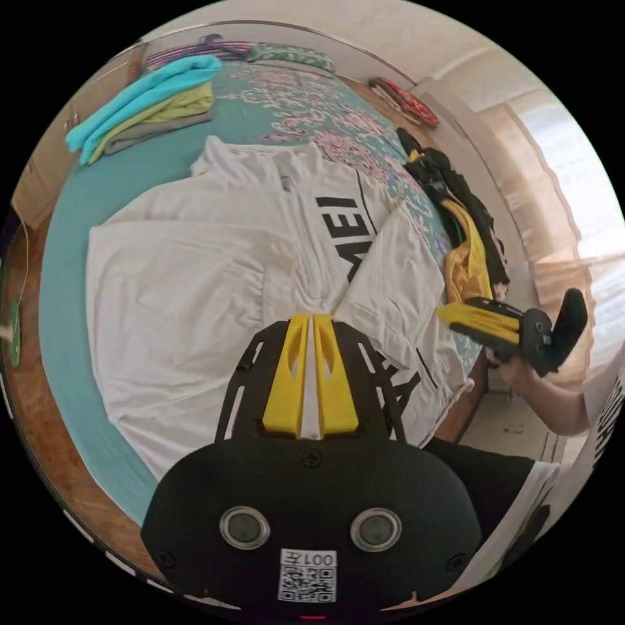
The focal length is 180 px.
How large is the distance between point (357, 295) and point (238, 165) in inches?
12.15

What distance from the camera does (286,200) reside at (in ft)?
0.841

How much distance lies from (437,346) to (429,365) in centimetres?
5.6

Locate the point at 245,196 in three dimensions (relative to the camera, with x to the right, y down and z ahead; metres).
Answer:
(-0.106, -0.184, 0.231)

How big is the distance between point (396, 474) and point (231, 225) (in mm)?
279

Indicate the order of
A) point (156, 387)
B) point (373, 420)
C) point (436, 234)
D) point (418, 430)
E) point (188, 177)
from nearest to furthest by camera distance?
1. point (373, 420)
2. point (156, 387)
3. point (188, 177)
4. point (418, 430)
5. point (436, 234)

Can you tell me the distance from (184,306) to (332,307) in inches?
7.71

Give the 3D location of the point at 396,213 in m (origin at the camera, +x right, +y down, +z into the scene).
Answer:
(0.179, -0.228, 0.341)

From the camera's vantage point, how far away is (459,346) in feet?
1.351

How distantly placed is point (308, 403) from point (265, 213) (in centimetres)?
27.3

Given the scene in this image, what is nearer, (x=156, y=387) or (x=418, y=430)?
(x=156, y=387)

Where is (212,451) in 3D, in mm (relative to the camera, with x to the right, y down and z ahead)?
(-34, 44, 46)

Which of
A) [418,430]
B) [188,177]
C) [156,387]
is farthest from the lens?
[418,430]

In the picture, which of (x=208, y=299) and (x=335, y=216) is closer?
(x=208, y=299)

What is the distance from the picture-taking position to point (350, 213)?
0.312 metres

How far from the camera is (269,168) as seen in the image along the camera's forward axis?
0.802ft

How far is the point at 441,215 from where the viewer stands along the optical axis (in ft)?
1.705

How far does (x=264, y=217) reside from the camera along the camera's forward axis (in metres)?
0.238

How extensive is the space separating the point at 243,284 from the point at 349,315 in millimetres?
158

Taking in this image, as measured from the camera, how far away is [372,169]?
0.382 metres

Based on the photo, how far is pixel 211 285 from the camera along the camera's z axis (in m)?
0.197

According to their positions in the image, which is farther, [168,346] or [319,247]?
[319,247]

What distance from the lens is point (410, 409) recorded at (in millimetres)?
298
